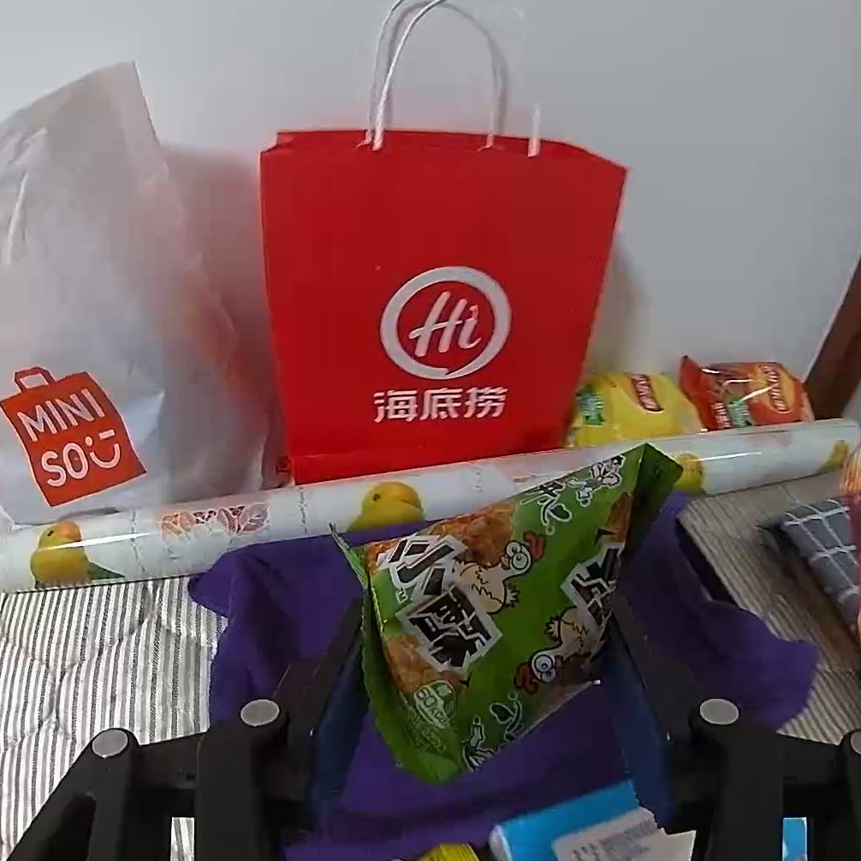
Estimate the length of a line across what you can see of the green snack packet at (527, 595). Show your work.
True span: about 4.3 cm
Endpoints: (498, 502), (561, 701)
Span in pixels = sqrt((561 - 498)^2 + (701 - 502)^2) = 209 px
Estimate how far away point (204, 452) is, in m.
0.32
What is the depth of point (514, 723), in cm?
9.6
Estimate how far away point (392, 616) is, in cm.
9.9
